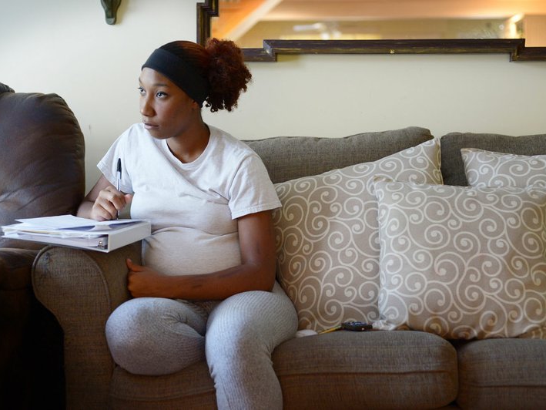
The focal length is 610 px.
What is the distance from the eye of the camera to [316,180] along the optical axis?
181 centimetres

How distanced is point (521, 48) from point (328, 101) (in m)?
0.72

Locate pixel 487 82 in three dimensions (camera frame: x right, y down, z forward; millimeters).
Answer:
(792, -453, 2238)

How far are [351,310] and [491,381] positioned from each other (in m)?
0.43

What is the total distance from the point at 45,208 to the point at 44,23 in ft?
2.87

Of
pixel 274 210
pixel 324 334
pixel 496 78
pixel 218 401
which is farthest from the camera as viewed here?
pixel 496 78

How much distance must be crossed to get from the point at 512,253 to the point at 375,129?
0.85 m

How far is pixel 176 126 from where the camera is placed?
5.39 ft

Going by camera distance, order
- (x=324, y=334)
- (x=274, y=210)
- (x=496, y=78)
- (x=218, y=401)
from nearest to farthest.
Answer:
(x=218, y=401)
(x=324, y=334)
(x=274, y=210)
(x=496, y=78)

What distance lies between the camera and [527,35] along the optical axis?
2189 millimetres

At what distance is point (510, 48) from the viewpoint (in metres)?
2.18

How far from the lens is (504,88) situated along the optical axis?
2235 mm

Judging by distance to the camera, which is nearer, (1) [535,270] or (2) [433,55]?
(1) [535,270]

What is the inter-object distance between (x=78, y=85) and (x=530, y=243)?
1.71 m

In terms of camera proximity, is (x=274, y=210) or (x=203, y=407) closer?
(x=203, y=407)

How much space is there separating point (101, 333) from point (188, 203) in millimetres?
424

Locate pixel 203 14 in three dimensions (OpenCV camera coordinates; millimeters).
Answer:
(-255, -703, 2254)

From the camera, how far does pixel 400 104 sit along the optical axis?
7.44 ft

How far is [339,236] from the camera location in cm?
171

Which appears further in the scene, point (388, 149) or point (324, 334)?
point (388, 149)

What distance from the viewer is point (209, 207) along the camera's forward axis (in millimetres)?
1632

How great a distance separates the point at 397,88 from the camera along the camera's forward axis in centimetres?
226

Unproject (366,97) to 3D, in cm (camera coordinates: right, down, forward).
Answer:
(35, -40, 228)
